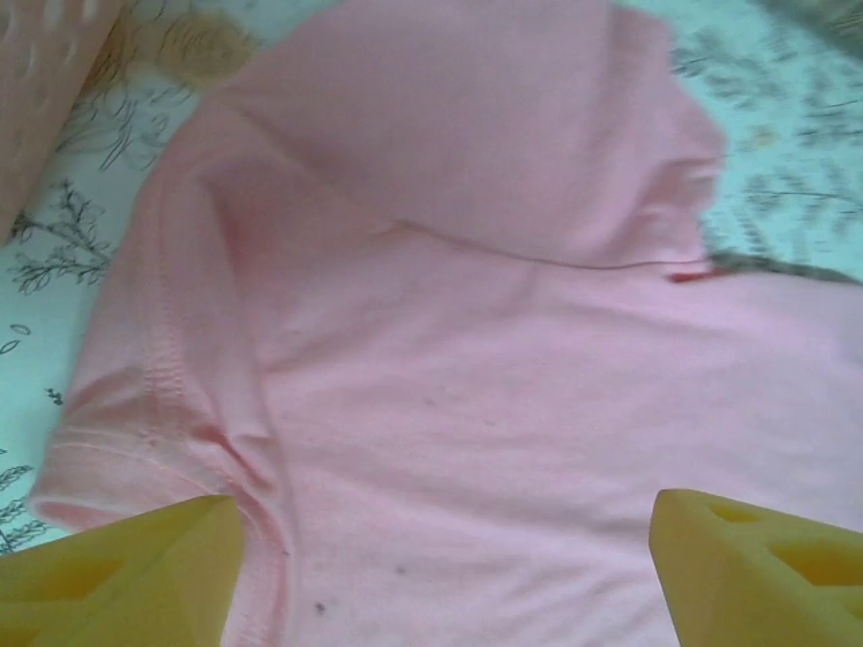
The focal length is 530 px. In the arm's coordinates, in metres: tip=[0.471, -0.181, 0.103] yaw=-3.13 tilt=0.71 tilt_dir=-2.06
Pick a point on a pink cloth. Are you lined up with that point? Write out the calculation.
Pink cloth: pixel (445, 425)
Where the gripper would land, going straight down: (343, 467)
Error right in the picture ≈ 0.036 m
Error up in the picture ≈ 0.014 m
Picture right, in the arm's axes = (cos(yaw), sin(yaw)) = (cos(-3.13), sin(-3.13)) = (-1.000, -0.012)
Picture up, in the arm's axes = (-sin(yaw), cos(yaw)) = (0.012, -1.000)
Move = error right × picture right + error up × picture up = 0.036 × (-1.000, -0.012) + 0.014 × (0.012, -1.000) = (-0.036, -0.014) m
Target = tip + move = (0.471, -0.181) + (-0.036, -0.014) = (0.435, -0.195) m
Length of the move = √((-0.036)² + (-0.014)²) = 0.039 m
Lined up (within 0.02 m)? 0.039 ≥ 0.02, so no
